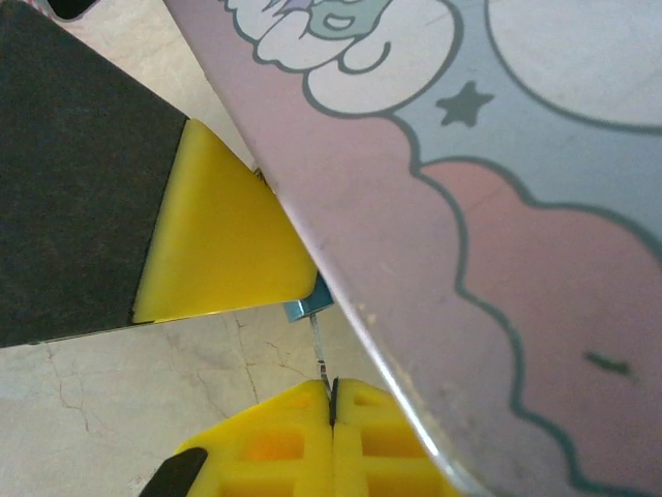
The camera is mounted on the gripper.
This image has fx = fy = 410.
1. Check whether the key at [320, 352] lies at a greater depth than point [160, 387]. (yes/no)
no
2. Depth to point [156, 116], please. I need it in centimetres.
6.6 centimetres
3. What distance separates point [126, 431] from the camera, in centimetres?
14.7 centimetres
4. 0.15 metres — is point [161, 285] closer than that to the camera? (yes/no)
yes
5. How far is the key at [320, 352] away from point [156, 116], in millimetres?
83 millimetres
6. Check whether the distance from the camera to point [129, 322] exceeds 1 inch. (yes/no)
yes
